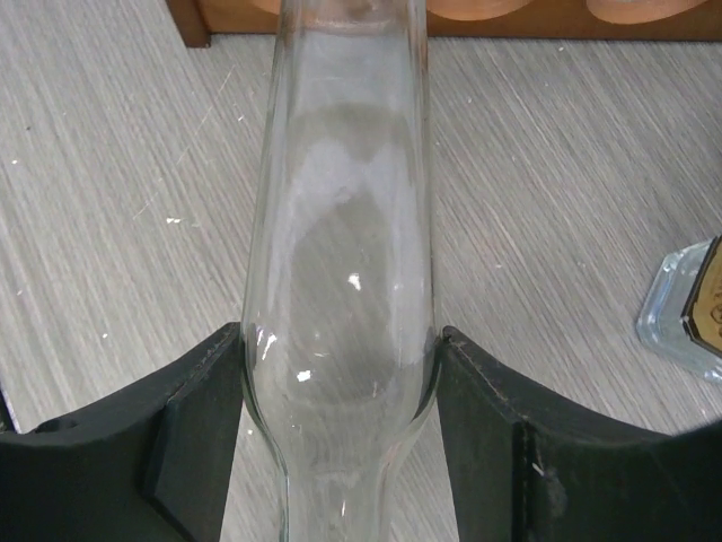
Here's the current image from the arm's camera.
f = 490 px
how far away is the spot at 527,46 from the camera in this shot
Round it.
Approximately 31 centimeters
Of the spot at 697,311 and the spot at 108,288, which has the smaller depth?
The spot at 697,311
Give an estimate of the distance between the spot at 232,268 and the spot at 139,229. Round it.
Approximately 6 centimeters
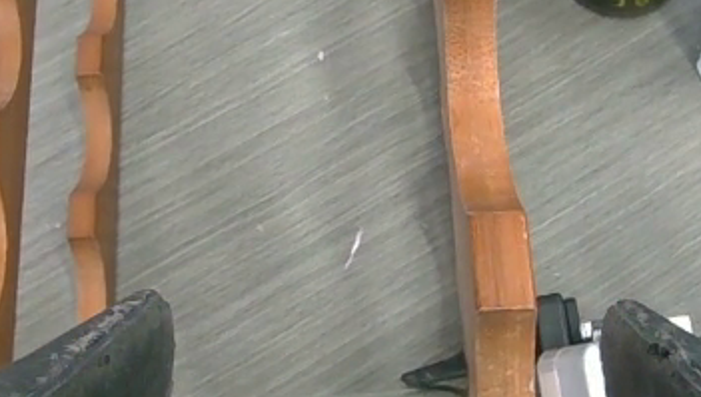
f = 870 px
how far away is the spot at 418,214 from the camera in this shot
Round it.
Approximately 49 centimeters
Of the spot at 472,276 and the spot at 58,168, which has the smaller depth?
The spot at 472,276
Give an estimate of the distance between the spot at 222,88 and the spot at 418,214. Round it.
Approximately 14 centimeters
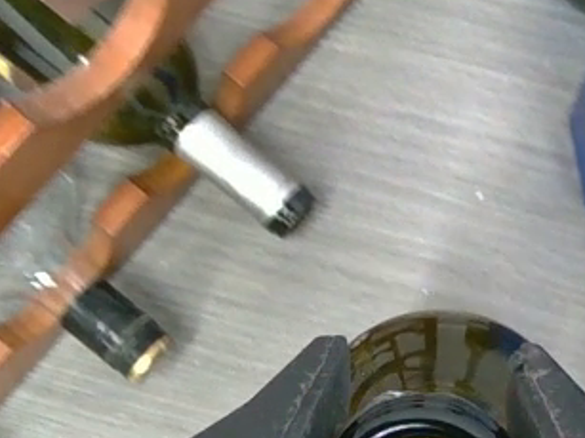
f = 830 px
how far away is the spot at 524,402 from the camera in this shot
Round it.
Approximately 11 centimeters
Of the spot at 250,421 and the spot at 309,231, which has the smaller depth?
The spot at 250,421
Give an estimate of the distance between the spot at 395,35 and the spot at 250,421. Round it.
Approximately 37 centimeters
